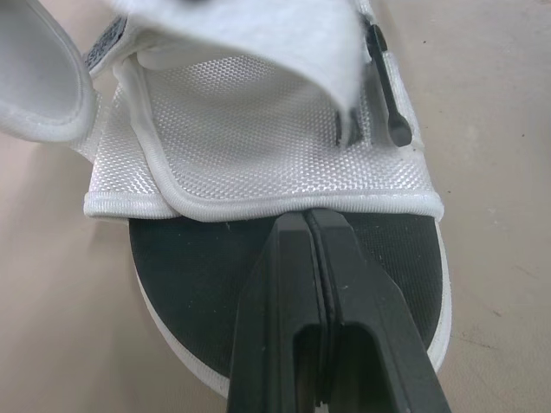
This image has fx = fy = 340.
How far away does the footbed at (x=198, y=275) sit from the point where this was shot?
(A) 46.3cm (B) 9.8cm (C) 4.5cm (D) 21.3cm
B
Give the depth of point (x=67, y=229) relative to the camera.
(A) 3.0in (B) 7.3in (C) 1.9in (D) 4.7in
D
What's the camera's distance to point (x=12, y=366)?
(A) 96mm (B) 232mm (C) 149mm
A
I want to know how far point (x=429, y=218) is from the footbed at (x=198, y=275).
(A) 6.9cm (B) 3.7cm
A
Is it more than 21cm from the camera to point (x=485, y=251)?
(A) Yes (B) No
B
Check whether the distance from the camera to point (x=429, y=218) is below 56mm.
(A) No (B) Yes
A
